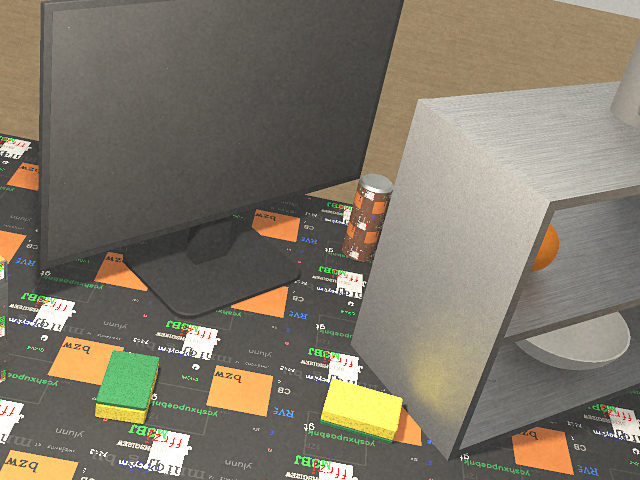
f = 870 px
Where along the depth axis is point [542, 340], counting from the camera? Measure in metres. Answer in a sentence.

Seen from the camera, point [542, 340] lies at a depth of 1.26 metres.

How far off is the can at [367, 217] from whoever took this picture? Measure in metres. Answer in a sentence.

The camera is separated from the can at [367, 217] by 1.31 metres.

How far off is the monitor at [199, 131] from the can at [367, 217]? Measure in metres. Answer in a sentence.

The distance from the can at [367, 217] to the monitor at [199, 131] is 0.32 metres.

Need depth of the monitor at [199, 131] from the camera. Measure in metres. Answer in a sentence.

The distance from the camera to the monitor at [199, 131] comes out to 1.11 metres.

